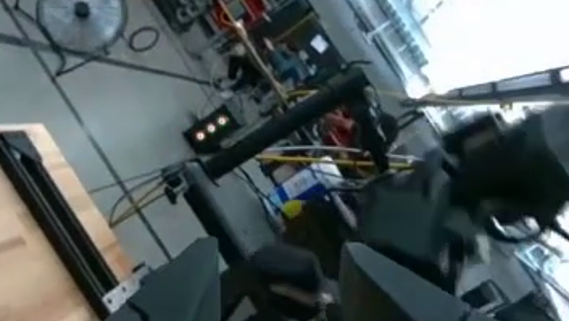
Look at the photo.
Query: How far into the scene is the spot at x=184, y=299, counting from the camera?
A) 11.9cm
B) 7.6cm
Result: B
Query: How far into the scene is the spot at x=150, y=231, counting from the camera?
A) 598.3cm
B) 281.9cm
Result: B
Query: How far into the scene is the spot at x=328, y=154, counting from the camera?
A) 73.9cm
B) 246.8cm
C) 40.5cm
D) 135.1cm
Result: D
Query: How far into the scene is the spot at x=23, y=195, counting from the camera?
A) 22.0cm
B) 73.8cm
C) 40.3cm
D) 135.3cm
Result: B
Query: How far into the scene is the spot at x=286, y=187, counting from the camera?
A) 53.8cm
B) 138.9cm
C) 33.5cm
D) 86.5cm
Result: B
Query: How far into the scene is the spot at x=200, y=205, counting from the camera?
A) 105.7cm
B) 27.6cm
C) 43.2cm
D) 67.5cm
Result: A
